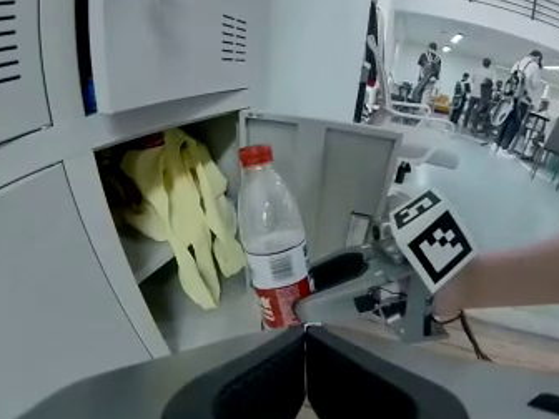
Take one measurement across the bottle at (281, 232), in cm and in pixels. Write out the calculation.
Physical size ~ 6.3 cm
Endpoints: (241, 242), (303, 227)
Apparent size = sqrt((303 - 241)**2 + (242 - 227)**2) = 64 px
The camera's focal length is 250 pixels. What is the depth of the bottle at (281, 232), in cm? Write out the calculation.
Distance from the camera = focal length * physical size / apparent size = 250 * 6.3 / 64 = 24.6 cm
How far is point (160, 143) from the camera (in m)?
0.405
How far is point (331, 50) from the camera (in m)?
0.511
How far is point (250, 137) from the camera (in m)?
0.411
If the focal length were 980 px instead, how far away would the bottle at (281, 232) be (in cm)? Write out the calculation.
Distance from the camera = focal length * physical size / apparent size = 980 * 6.3 / 64 = 96.5 cm
